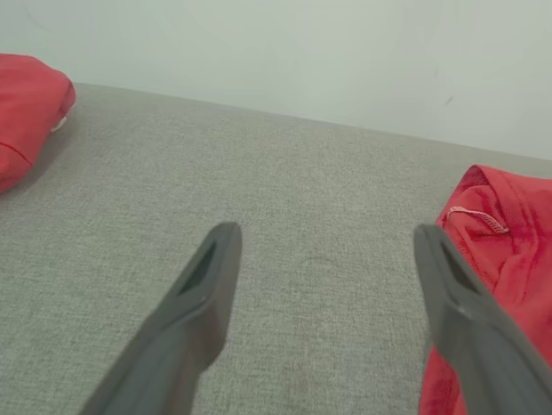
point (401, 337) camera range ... 21.6 cm
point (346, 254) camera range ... 26.1 cm
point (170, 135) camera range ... 36.7 cm
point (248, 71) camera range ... 61.7 cm
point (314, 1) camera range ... 56.4 cm
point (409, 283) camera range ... 24.6 cm
